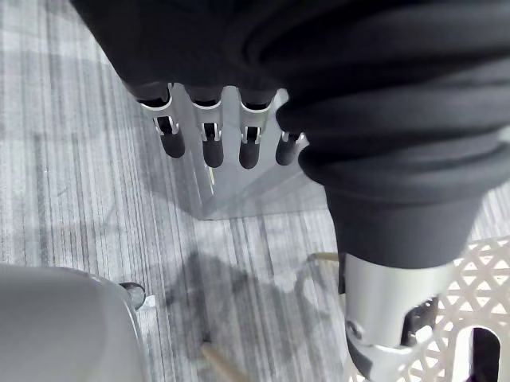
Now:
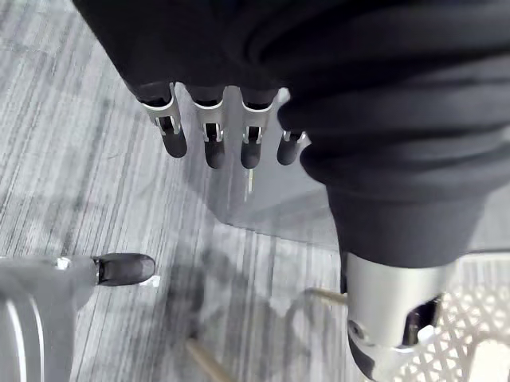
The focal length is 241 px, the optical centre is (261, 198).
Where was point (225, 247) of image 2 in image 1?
[212, 244]
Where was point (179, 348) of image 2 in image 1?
[195, 354]
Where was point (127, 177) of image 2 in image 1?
[84, 208]
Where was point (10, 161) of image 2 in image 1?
out of view
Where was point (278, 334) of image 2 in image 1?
[292, 309]
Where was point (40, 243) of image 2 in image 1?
hidden
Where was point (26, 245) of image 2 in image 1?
hidden
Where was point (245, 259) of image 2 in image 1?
[237, 248]
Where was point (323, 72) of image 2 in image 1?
on the gripper
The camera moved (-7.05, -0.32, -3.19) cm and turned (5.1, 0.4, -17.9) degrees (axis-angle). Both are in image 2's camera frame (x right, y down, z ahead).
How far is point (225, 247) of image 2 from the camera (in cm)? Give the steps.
Same point in image 1: (212, 244)
Lens distortion: small
Without the rotation = (212, 244) rotated by (-5.1, -0.4, 17.9) degrees = (194, 248)
Parallax in x = 194 - 225 = -31 px
Pixels from centre = 194 - 261 = -67 px
Depth = (focal length * move right - pixels from centre * move ahead) / parallax = (241 * (-7.05) - (-67) * (-3.19)) / (-31) = (-1699.05 - 213.73) / (-31) = -1912.78 / (-31) = 61.7 cm
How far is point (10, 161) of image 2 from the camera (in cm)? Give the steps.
Same point in image 1: out of view, so can't triangulate
Depth by eye: about 45.8 cm
